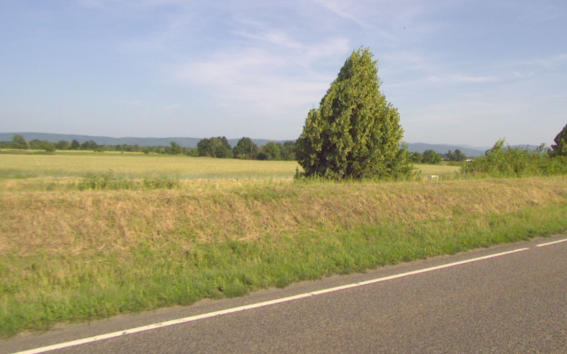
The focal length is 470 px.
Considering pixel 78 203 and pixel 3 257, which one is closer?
pixel 3 257

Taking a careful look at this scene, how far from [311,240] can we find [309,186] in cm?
253

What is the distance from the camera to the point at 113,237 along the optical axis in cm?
716

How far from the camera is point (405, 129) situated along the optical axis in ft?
61.8

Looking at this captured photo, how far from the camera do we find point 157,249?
719 centimetres

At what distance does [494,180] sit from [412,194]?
5718 millimetres

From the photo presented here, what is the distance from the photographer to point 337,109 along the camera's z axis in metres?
19.0

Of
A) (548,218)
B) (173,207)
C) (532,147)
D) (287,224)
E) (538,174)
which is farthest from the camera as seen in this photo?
(532,147)

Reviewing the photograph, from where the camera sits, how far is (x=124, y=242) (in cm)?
712

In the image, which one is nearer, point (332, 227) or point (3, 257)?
point (3, 257)

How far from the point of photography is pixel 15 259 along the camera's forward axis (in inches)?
245

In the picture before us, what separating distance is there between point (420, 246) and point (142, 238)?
479 cm

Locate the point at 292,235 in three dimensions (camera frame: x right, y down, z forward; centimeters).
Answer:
(19, 102, 845)

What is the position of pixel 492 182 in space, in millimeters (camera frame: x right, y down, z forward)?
(6964, 177, 14832)

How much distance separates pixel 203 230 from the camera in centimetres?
785

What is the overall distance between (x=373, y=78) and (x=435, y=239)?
1117 centimetres

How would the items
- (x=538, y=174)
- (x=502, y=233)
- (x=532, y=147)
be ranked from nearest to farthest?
1. (x=502, y=233)
2. (x=538, y=174)
3. (x=532, y=147)

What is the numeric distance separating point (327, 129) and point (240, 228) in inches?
421

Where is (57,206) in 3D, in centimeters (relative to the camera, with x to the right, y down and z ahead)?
(-331, 41, 731)

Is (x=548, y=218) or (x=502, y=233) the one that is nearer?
(x=502, y=233)

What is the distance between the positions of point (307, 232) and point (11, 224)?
453 centimetres

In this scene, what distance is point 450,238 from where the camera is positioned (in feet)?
30.1

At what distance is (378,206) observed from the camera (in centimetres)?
1052
